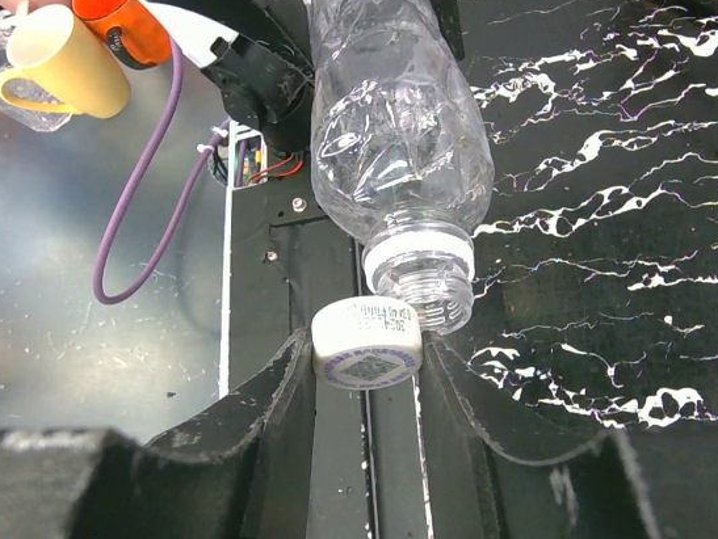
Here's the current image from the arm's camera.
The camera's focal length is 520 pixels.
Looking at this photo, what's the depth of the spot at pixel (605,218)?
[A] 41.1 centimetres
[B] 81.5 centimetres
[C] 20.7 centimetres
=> [A] 41.1 centimetres
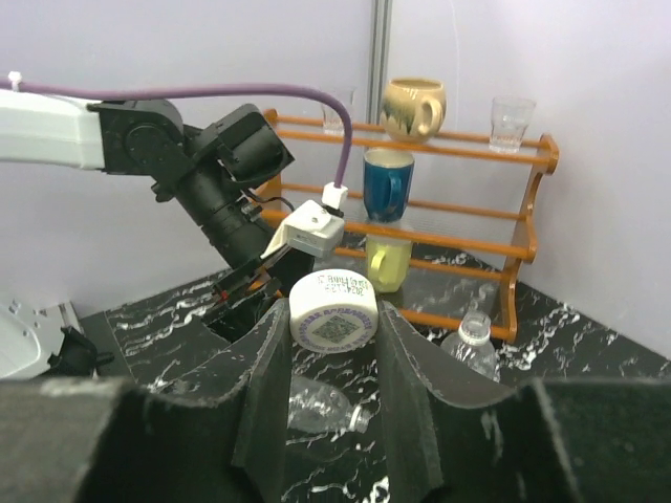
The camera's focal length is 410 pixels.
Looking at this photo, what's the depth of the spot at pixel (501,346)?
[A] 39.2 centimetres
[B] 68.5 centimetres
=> [B] 68.5 centimetres
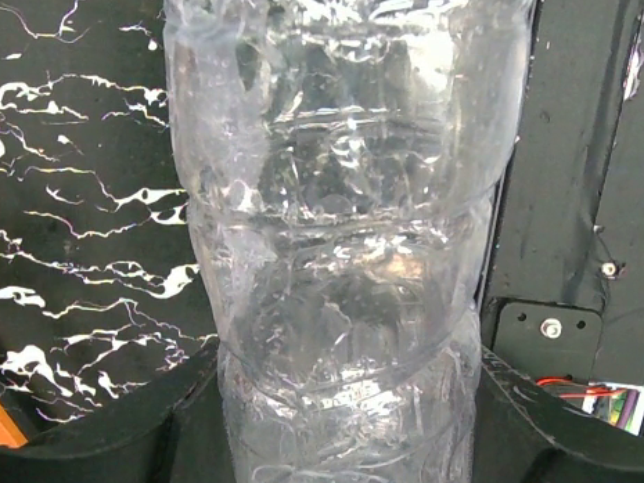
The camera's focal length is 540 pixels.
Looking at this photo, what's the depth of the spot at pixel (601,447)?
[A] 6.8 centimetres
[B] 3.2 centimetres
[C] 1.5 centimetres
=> [A] 6.8 centimetres
